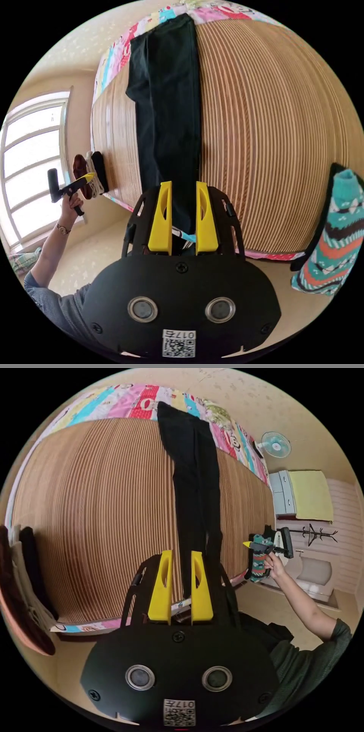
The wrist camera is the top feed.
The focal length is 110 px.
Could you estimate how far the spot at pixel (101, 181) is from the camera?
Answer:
390mm
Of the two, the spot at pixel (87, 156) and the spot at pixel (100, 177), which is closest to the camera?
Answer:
The spot at pixel (87, 156)
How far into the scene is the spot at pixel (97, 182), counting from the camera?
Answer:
375mm
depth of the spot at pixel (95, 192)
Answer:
374mm
